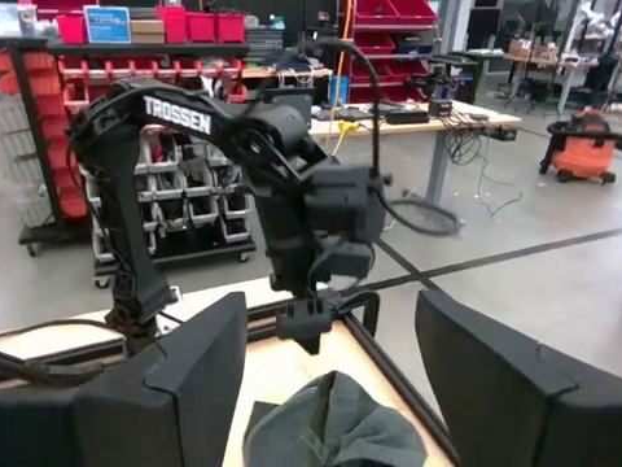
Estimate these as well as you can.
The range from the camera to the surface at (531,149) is 4.83 meters.
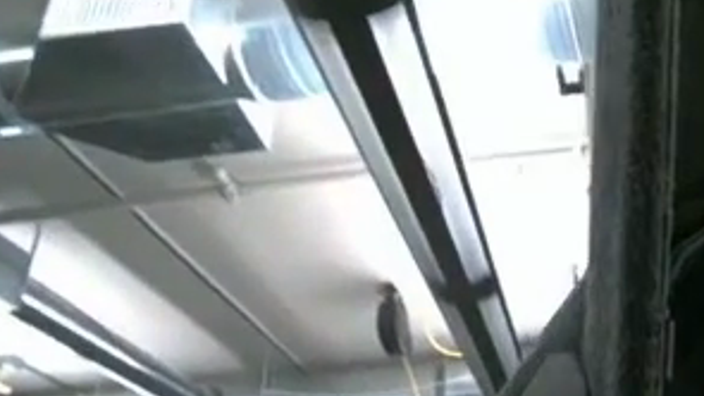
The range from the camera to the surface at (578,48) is 2.15 meters.
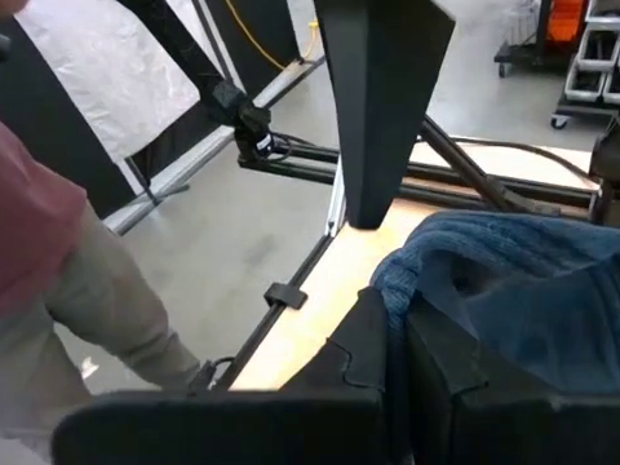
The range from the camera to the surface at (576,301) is 0.13 meters.
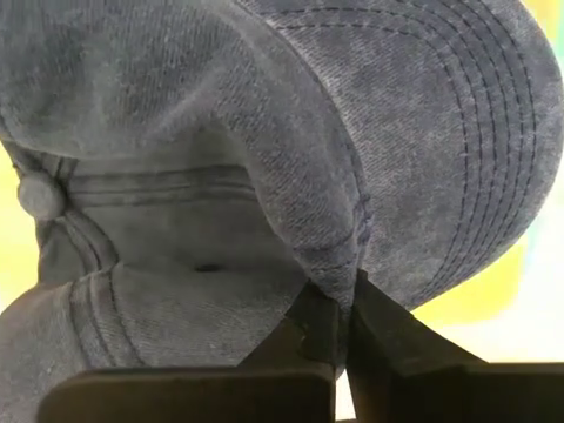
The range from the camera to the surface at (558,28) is 0.20 meters.
